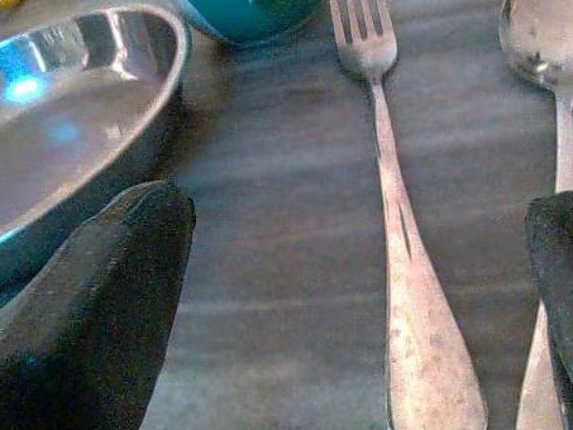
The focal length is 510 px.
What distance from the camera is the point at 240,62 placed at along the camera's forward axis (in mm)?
208

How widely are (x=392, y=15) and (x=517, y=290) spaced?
0.13 metres

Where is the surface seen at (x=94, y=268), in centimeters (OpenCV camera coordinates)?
(-2.5, 0.7, 6.9)

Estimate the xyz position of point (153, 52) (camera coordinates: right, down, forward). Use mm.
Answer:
(-54, -66, 208)

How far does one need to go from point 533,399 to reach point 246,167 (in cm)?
10.6

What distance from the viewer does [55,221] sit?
0.14 meters

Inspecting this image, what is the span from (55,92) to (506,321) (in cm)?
21.5

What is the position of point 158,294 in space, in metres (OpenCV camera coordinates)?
(-0.020, 0.012, 0.082)

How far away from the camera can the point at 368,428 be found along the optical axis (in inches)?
3.83

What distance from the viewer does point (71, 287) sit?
6.6 centimetres

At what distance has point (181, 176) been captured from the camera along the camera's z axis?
17.1 cm

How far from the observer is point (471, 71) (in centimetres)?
15.6

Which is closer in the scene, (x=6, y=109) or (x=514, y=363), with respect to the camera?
(x=514, y=363)

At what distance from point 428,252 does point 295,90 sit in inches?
3.52

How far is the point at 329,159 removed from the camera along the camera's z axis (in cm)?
15.2

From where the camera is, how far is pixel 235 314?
0.416ft

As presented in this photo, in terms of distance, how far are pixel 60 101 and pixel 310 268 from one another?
16.0 centimetres

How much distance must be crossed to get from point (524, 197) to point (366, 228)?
3.9 centimetres

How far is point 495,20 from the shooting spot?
170 millimetres

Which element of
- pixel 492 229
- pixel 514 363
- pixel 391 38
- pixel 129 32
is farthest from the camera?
pixel 129 32

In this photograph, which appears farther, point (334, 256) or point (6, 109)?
point (6, 109)

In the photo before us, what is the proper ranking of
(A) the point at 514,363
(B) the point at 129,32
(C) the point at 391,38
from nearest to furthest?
(A) the point at 514,363 < (C) the point at 391,38 < (B) the point at 129,32

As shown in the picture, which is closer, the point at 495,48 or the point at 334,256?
the point at 334,256
